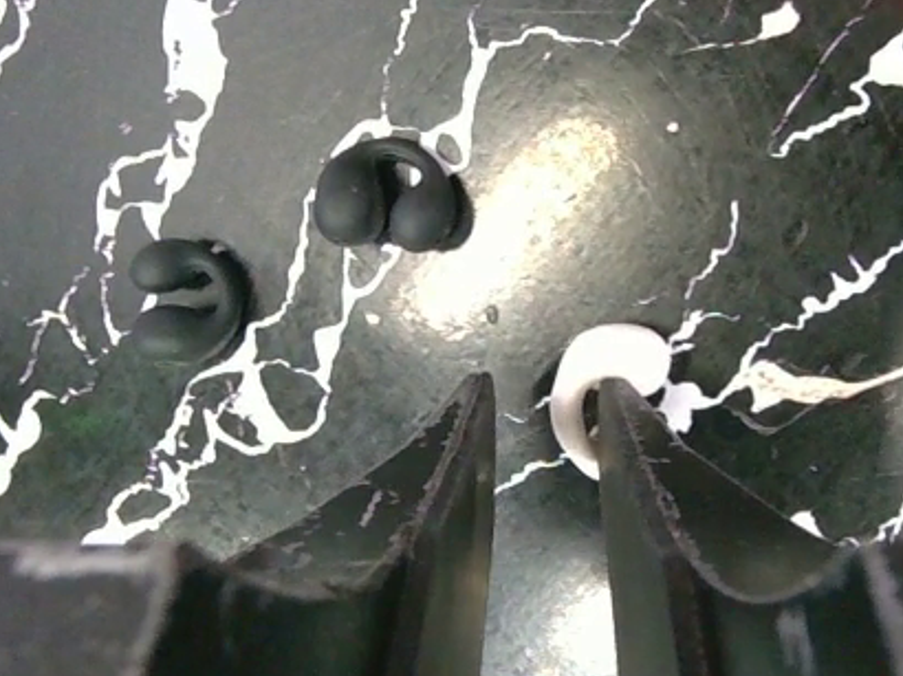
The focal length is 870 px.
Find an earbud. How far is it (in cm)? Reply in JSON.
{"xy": [192, 329], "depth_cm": 17.6}
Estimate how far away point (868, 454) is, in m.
0.151
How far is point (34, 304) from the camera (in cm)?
19.8
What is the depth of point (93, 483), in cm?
19.6
